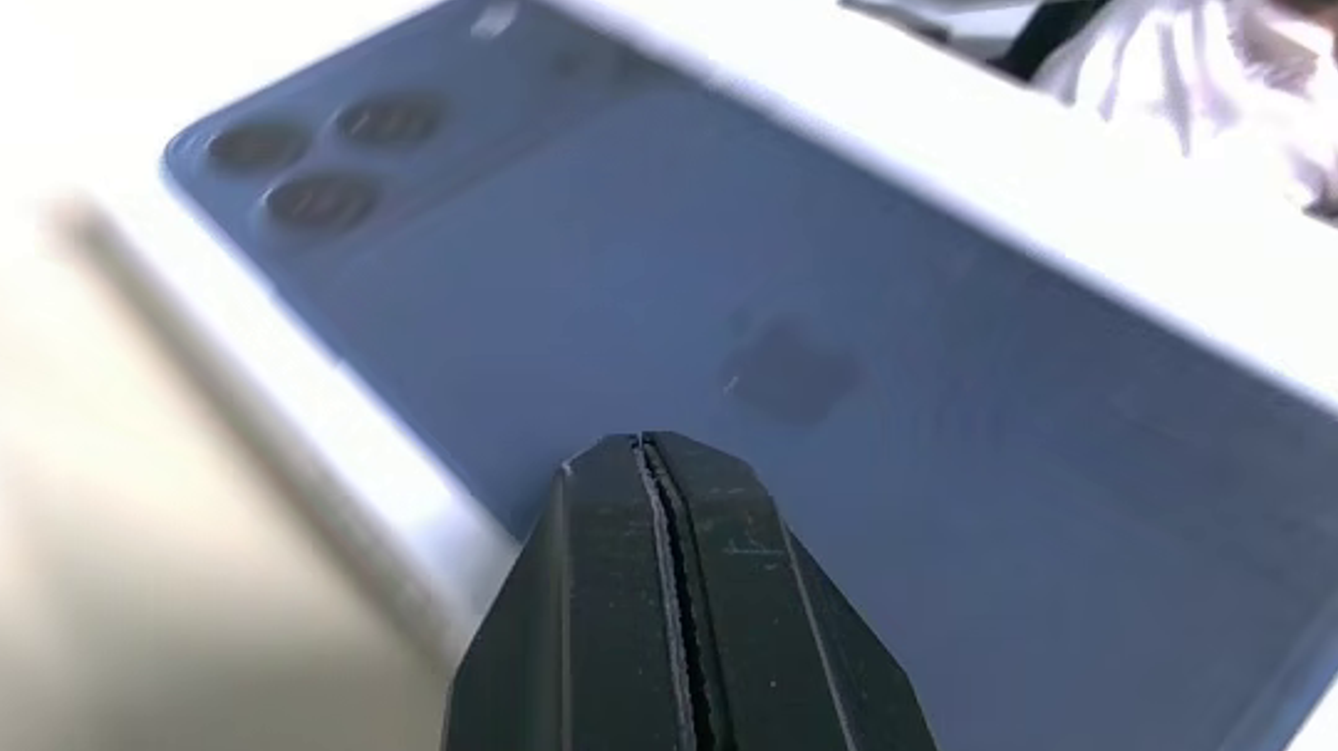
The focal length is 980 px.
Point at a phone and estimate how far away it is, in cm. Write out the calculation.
Location: (370, 291)
Edges: (182, 132), (1281, 745)
Apparent size = sqrt((1281 - 182)^2 + (745 - 132)^2) = 1258 px
Real size ≈ 17.2 cm
Depth = focal length * real size / apparent size = 980 * 17.2 / 1258 = 13.4 cm
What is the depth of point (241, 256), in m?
0.15
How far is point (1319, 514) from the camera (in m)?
0.11
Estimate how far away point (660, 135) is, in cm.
15.9
